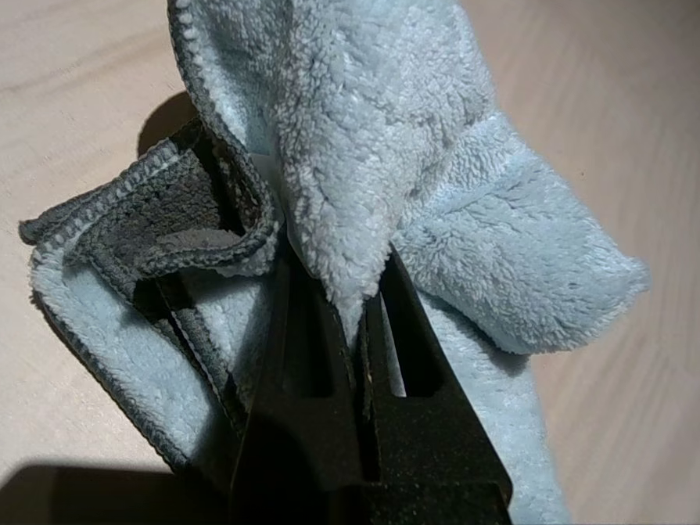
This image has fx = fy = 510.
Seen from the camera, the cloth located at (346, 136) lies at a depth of 10.2 cm.
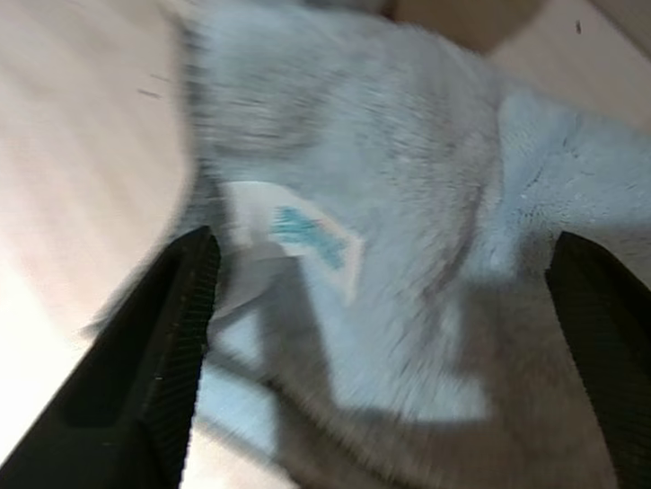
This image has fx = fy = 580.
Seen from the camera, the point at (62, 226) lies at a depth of 20.1 cm.
